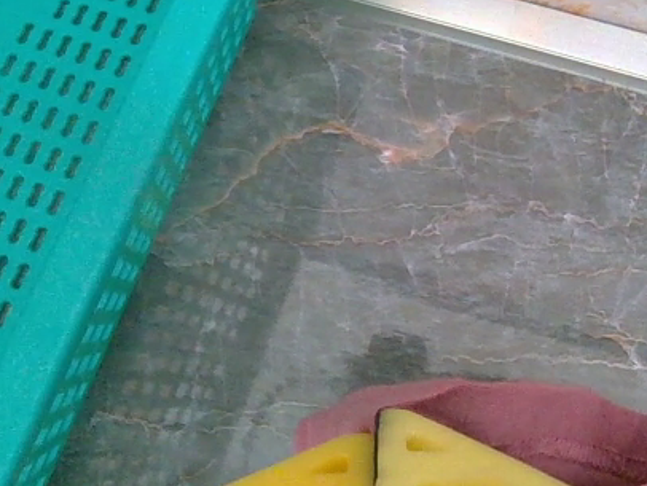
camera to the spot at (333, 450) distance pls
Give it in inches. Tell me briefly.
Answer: Close to 3.3 inches.
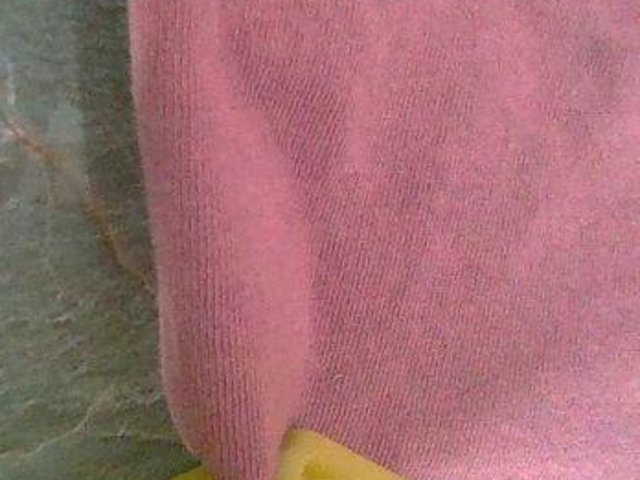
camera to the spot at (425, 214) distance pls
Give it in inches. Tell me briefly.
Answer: Close to 3.6 inches.
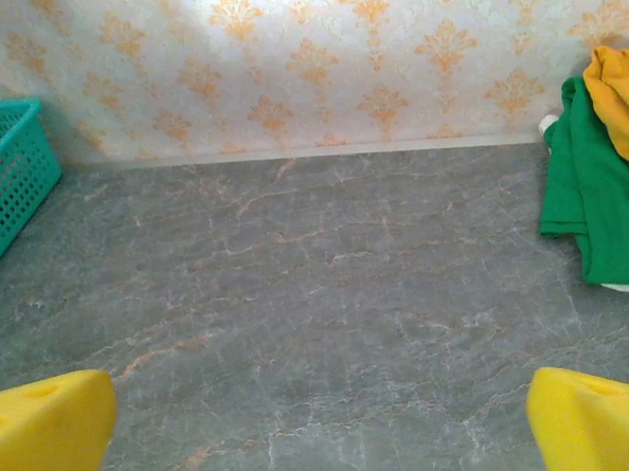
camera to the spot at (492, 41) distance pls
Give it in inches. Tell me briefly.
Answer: Close to 16.0 inches.
